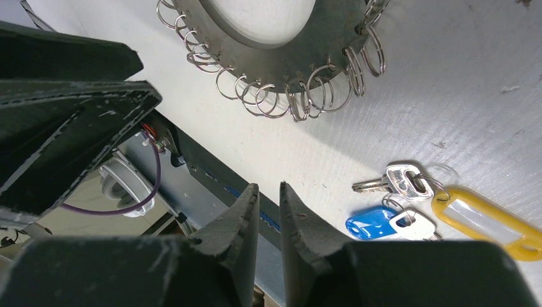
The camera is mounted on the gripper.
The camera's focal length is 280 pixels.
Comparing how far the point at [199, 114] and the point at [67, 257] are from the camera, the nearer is the point at [67, 257].
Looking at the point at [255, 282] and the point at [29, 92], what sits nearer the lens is the point at [29, 92].
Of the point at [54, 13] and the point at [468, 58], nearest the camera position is the point at [468, 58].
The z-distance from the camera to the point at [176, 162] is 17 in.
